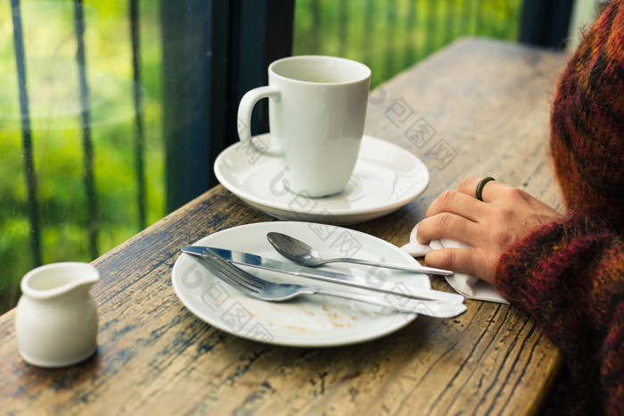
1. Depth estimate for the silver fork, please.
61.6 centimeters
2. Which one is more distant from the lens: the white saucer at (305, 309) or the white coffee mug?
The white coffee mug
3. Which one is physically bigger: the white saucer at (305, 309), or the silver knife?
The silver knife
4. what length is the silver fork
19.1 centimeters
